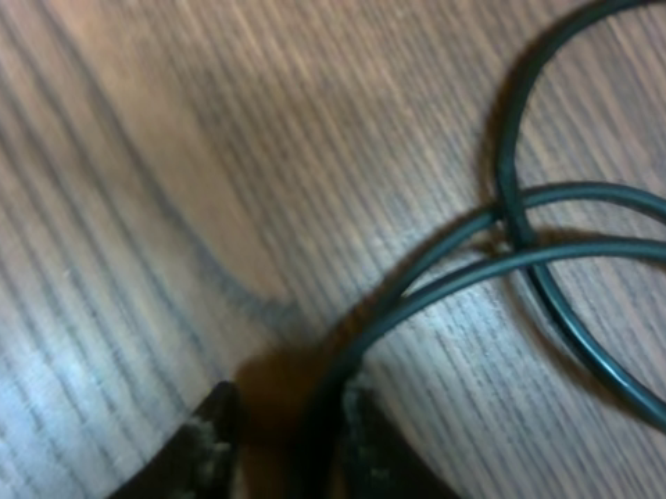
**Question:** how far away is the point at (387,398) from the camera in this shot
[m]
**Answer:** 0.099

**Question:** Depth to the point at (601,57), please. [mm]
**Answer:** 105

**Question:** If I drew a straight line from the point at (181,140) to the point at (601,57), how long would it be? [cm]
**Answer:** 9.6

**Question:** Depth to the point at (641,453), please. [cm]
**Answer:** 10.4

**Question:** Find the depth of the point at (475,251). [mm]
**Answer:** 102

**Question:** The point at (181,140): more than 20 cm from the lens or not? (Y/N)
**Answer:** N

